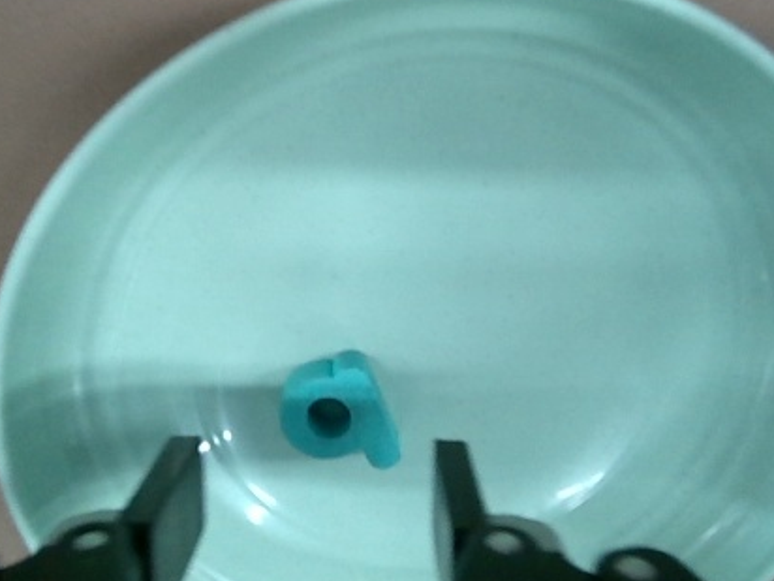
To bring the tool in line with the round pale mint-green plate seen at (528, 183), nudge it right.
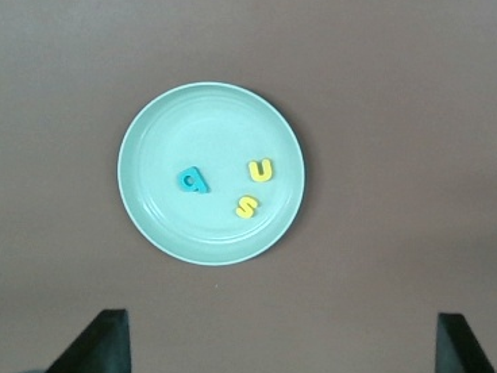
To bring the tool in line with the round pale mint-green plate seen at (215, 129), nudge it left.
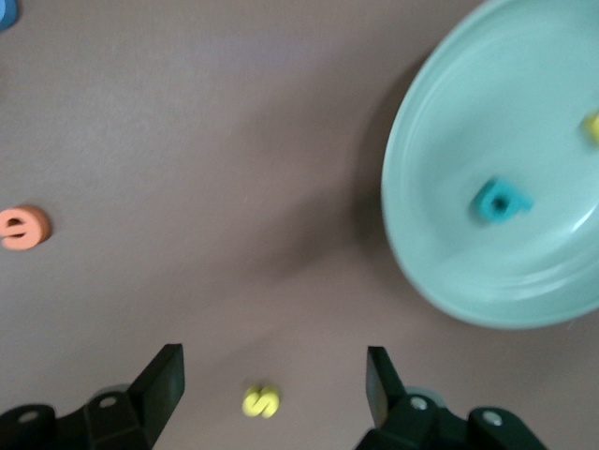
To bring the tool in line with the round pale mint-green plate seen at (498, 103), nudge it right.
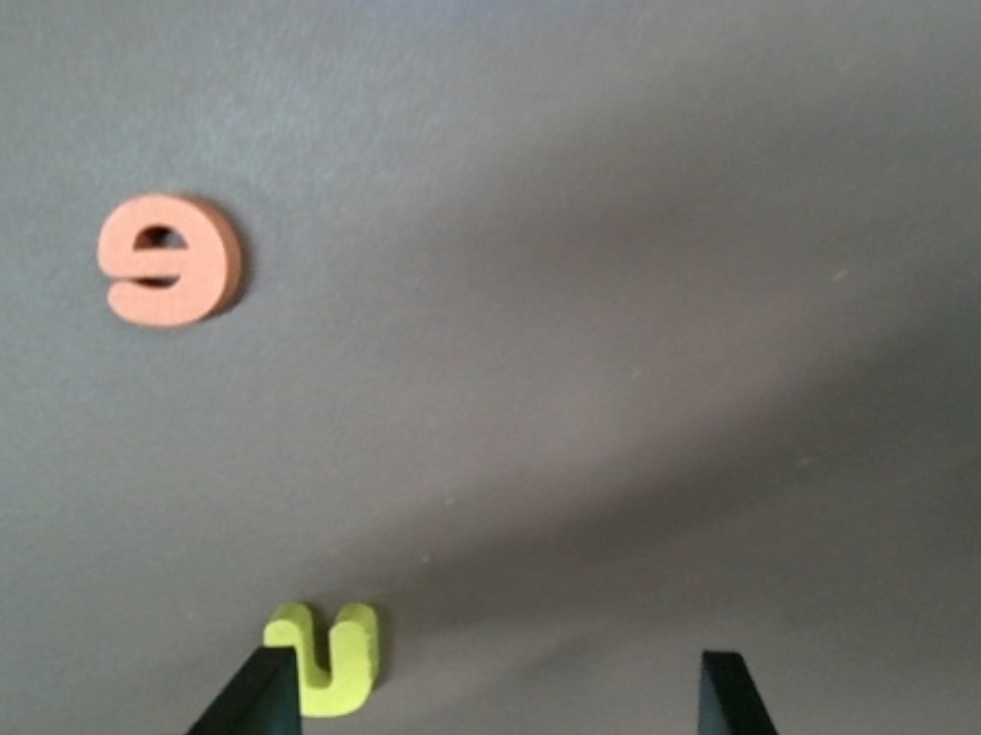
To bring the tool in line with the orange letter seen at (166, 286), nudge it left.
